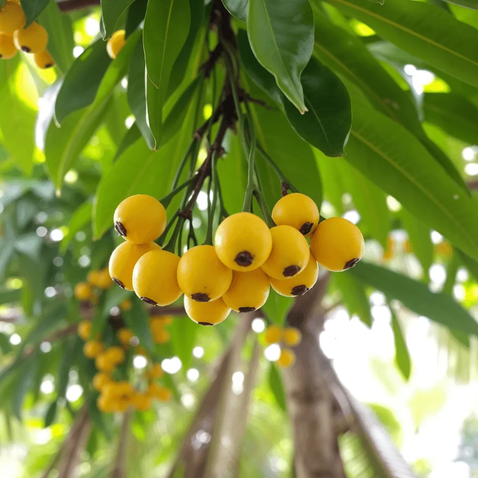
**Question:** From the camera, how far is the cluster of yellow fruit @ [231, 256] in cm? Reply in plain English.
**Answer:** The cluster of yellow fruit @ [231, 256] appears at a camera distance of 24.5 cm.

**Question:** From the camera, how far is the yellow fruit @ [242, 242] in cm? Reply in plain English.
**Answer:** The yellow fruit @ [242, 242] appears at a camera distance of 24.3 cm.

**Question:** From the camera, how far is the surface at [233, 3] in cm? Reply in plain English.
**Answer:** The surface at [233, 3] appears at a camera distance of 27.9 cm.

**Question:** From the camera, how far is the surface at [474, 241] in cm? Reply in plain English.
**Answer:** The surface at [474, 241] appears at a camera distance of 34.8 cm.

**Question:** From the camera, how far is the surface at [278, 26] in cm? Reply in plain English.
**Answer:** The surface at [278, 26] appears at a camera distance of 26.2 cm.

